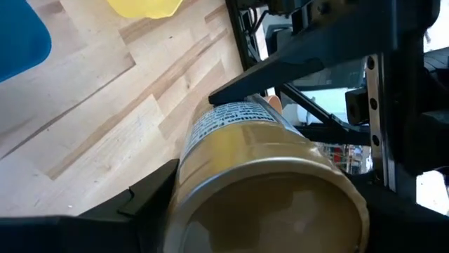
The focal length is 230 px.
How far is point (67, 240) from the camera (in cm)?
3.7
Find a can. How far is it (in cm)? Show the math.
Position in the image: (265, 199)
Edge pixels: (177, 174), (343, 174)
Apparent span = 343 − 177 = 166 px
Actual span ≈ 4.8 cm
Distance from the camera = focal length × actual span / apparent span = 230 × 4.8 / 166 = 6.7 cm
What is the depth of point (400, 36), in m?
0.090
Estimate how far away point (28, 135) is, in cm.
19.9
